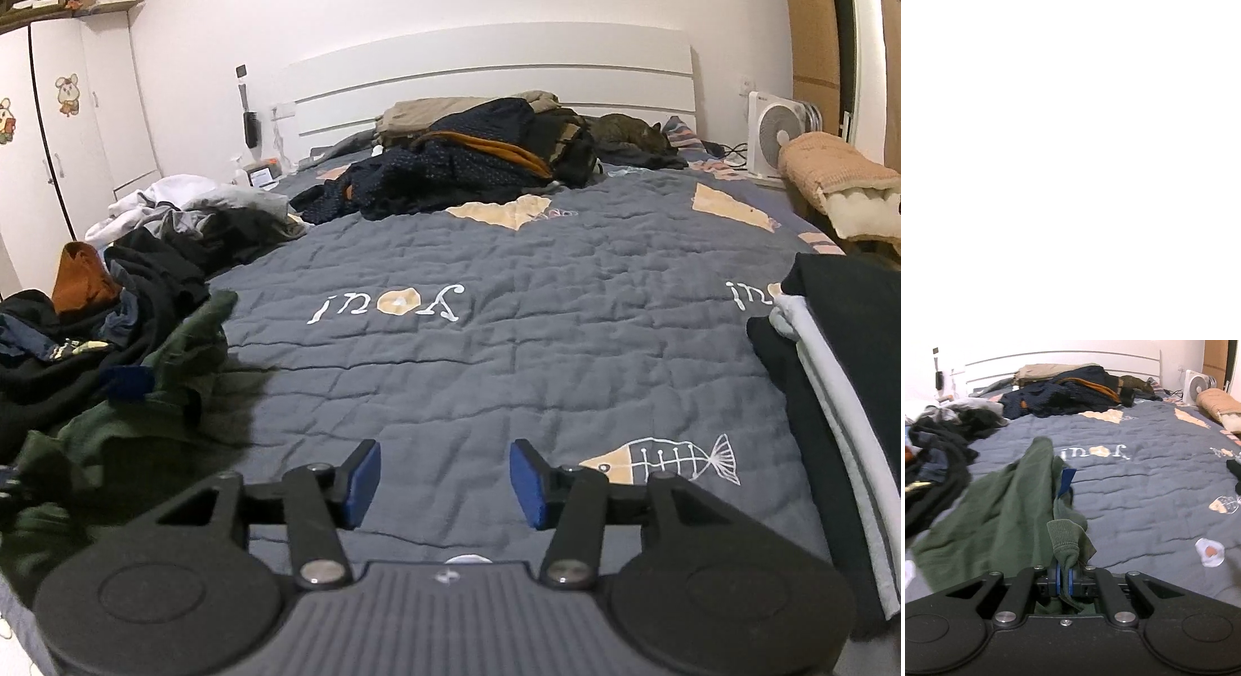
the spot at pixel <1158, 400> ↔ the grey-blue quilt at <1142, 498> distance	111.1 cm
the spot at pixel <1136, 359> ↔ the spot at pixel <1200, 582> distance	181.0 cm
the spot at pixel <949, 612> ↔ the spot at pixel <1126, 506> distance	36.8 cm
